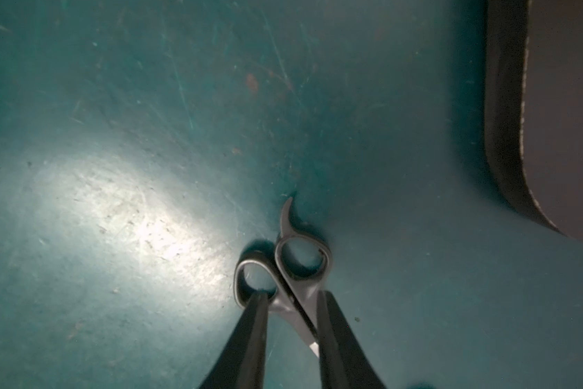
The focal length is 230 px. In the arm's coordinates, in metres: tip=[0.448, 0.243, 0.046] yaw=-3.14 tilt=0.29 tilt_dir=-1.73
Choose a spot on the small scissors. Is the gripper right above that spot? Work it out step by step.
Small scissors: at (300, 292)
Where the gripper would land: (278, 274)
Error right in the picture ≈ 0.011 m
Error up in the picture ≈ -0.009 m
Picture right, in the arm's axes = (cos(yaw), sin(yaw)) = (cos(-3.14), sin(-3.14)) = (-1.000, -0.002)
Picture up, in the arm's axes = (-sin(yaw), cos(yaw)) = (0.002, -1.000)
Move = error right · picture right + error up · picture up = 0.011 · (-1.000, -0.002) + (-0.009) · (0.002, -1.000) = (-0.011, 0.009) m
Target = tip + move = (0.448, 0.243) + (-0.011, 0.009) = (0.437, 0.252) m
Distance to move = √((-0.011)² + 0.009²) = 0.014 m
Lined up (within 0.02 m)? 0.014 < 0.02, so yes
